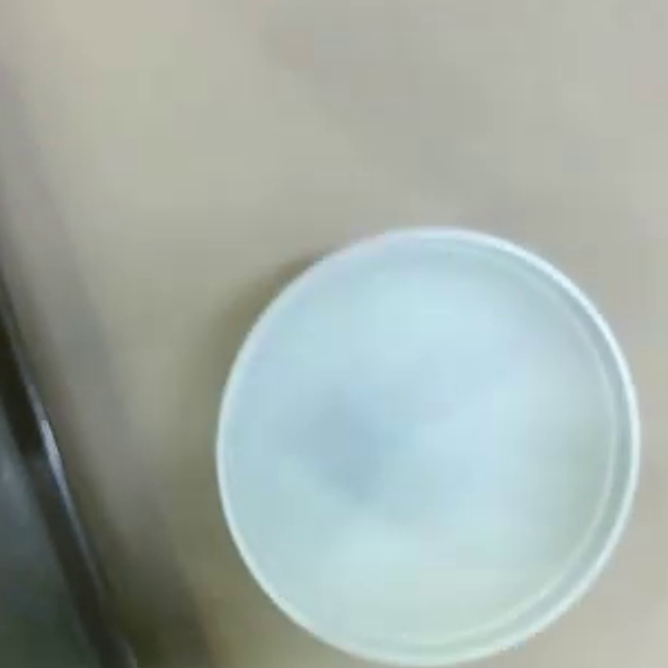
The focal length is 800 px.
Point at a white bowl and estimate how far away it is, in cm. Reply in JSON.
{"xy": [432, 430], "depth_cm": 24.3}
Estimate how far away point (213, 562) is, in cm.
24.9
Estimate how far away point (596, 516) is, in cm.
20.8
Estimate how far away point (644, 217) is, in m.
0.239
